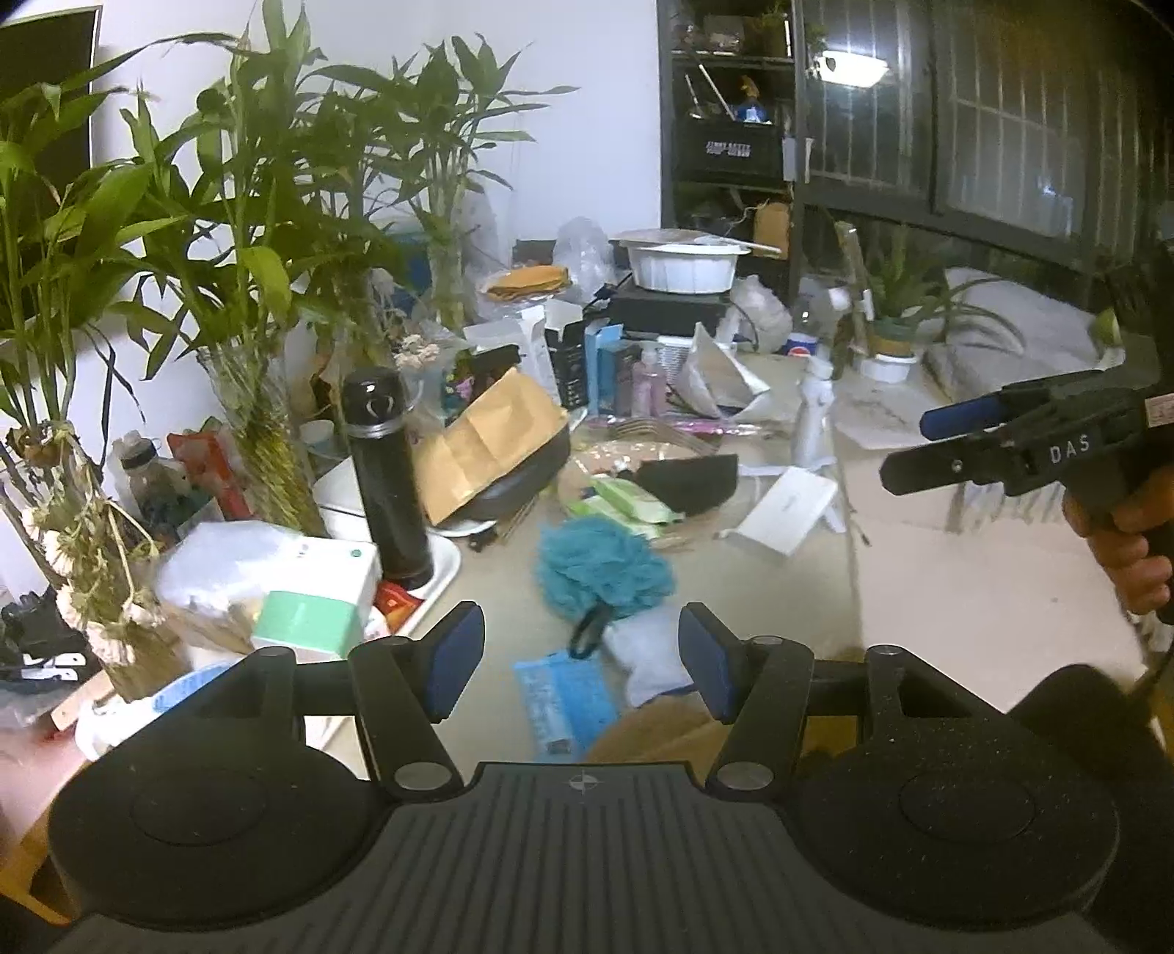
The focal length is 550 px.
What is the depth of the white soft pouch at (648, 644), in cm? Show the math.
Real span: about 7.6 cm
Edges: (637, 614), (667, 693)
Span in the image = sqrt((667 - 637)^2 + (693 - 614)^2) = 85 px
Depth = focal length * real span / span in the image = 550 * 7.6 / 85 = 49.2 cm
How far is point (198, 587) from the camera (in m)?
0.447
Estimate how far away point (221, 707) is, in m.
0.068
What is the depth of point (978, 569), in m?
1.188
